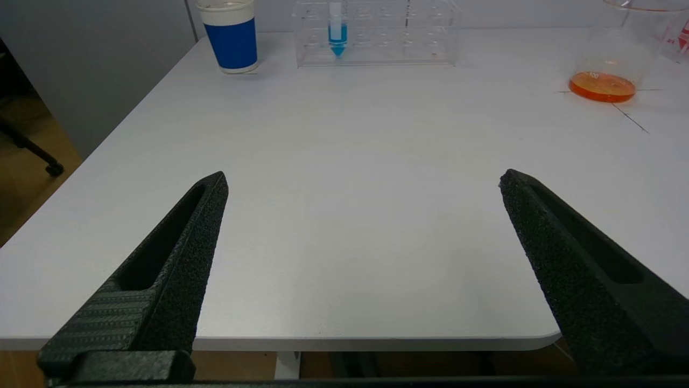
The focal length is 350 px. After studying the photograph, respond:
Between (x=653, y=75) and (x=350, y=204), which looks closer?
(x=350, y=204)

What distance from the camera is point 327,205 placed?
0.297m

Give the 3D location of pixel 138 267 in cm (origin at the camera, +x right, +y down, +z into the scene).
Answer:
(-4.8, 1.8, 8.1)

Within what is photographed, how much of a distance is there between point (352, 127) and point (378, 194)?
113mm

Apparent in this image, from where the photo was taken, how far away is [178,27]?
2.386 feet

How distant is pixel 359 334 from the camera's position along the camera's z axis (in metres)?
0.210

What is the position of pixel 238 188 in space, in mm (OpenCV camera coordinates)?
(-94, -3, 316)

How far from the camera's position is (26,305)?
0.233m

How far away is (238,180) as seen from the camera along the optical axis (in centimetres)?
32.4

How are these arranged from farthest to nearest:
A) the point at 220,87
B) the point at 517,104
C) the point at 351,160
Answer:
the point at 220,87
the point at 517,104
the point at 351,160

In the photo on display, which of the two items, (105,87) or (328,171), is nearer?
(328,171)

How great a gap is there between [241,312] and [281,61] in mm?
421

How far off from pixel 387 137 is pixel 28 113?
9.129 feet

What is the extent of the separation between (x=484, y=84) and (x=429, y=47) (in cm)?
12.6

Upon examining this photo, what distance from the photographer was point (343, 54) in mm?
542

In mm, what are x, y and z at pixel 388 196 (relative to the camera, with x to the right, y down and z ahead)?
(41, 5, 301)

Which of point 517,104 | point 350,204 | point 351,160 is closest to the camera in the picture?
point 350,204

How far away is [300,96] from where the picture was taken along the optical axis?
1.471 ft

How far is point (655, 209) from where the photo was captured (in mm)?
278

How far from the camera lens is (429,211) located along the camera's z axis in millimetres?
286

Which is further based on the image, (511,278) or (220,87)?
(220,87)

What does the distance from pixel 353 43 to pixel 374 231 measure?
385mm

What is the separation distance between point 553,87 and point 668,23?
11.8 centimetres
